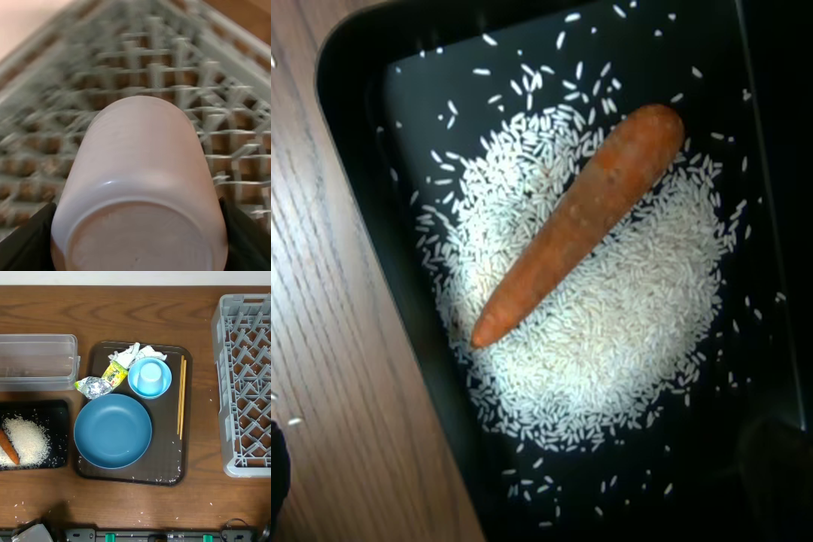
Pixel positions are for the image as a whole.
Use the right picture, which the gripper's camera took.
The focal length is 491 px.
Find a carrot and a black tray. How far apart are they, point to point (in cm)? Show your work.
Carrot: at (583, 219), depth ~ 19.9 cm
Black tray: at (364, 181), depth ~ 19.1 cm
Difference in the image plane ~ 8.7 cm
Depth difference = 19.9 - 19.1 = 0.8 cm
Distance = sqrt(difference in the image plane**2 + depth difference**2) = sqrt(8.7**2 + 0.8**2) = 8.7 cm
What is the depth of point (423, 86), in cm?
20.4
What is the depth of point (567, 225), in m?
0.201
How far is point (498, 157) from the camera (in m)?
0.213
